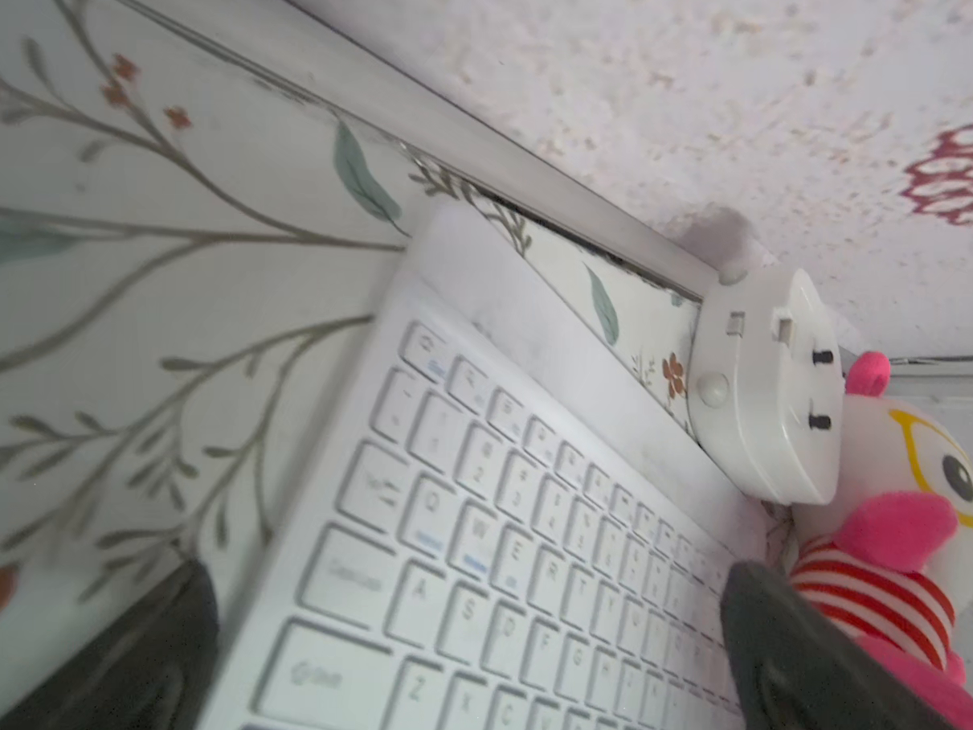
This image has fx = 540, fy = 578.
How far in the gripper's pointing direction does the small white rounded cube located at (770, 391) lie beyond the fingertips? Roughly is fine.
10 cm

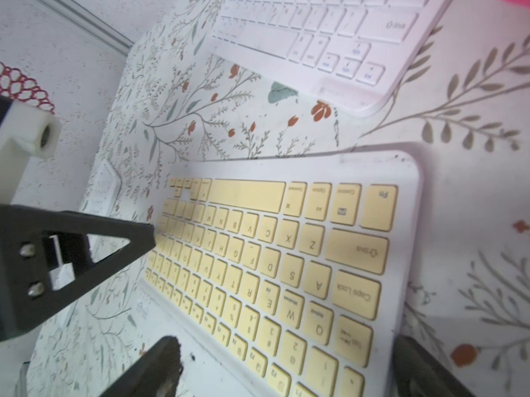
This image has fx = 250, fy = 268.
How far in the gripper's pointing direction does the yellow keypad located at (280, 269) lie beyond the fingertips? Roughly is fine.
5 cm

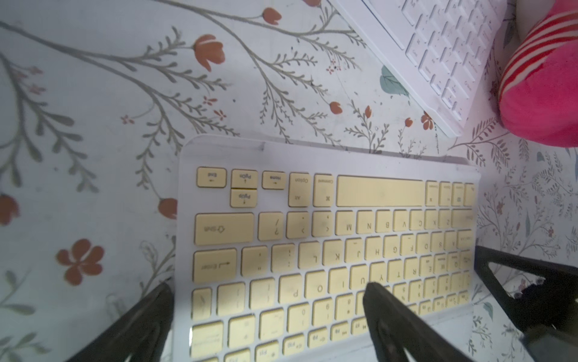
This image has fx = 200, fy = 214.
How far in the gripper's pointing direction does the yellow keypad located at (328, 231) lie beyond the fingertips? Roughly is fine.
3 cm

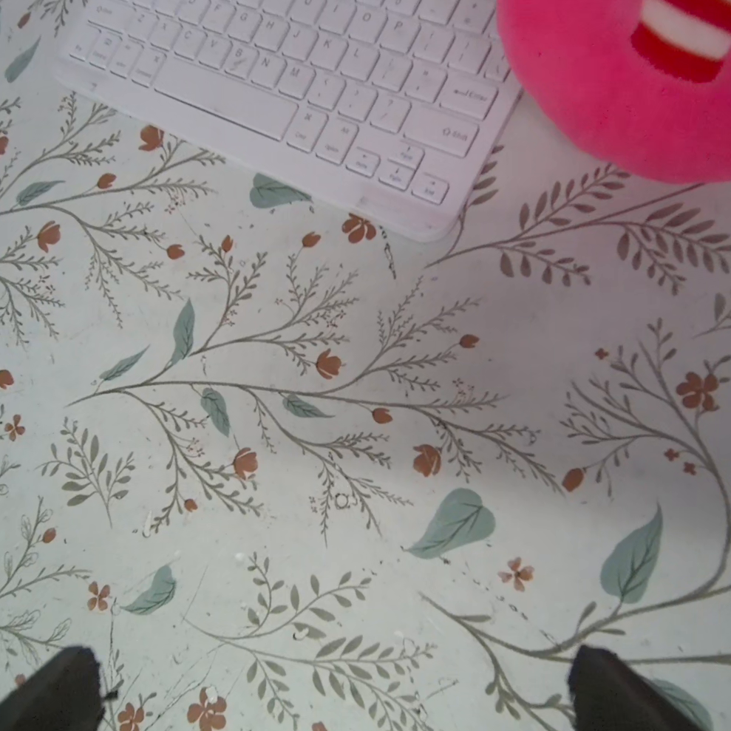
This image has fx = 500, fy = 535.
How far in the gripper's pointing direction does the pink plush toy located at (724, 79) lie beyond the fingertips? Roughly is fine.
10 cm

